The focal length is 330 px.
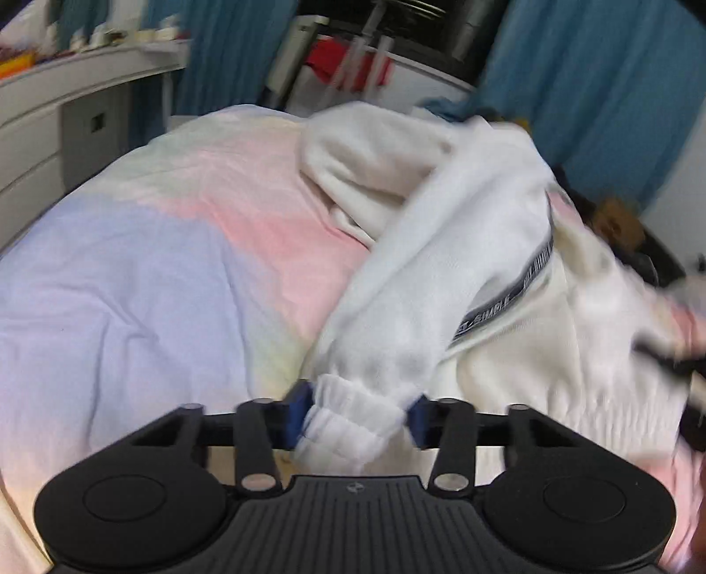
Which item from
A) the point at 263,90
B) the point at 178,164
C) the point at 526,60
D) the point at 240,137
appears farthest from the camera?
the point at 263,90

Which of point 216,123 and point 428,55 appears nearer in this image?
point 216,123

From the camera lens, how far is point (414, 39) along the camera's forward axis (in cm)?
138.4

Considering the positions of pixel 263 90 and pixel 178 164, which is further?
pixel 263 90

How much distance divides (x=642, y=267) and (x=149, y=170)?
1606 millimetres

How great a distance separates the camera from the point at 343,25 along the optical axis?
1281 millimetres

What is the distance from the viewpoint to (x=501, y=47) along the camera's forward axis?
3.513ft

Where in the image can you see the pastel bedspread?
(133,274)

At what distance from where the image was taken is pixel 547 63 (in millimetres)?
1128

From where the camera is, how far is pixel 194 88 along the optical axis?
4.485ft

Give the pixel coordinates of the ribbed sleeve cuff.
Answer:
(349, 420)

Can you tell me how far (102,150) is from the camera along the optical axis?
51.56 inches

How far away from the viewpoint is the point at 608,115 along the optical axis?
121.4cm

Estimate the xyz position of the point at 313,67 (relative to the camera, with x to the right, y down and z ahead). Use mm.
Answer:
(-230, -1201, 1328)

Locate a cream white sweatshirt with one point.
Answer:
(441, 247)

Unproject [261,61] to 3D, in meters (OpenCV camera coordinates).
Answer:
(-0.506, -1.279, 1.309)

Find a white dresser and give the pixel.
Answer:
(53, 111)

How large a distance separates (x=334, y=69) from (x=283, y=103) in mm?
397

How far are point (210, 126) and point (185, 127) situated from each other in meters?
0.043

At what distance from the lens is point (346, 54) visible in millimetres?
1211

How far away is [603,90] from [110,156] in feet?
9.424
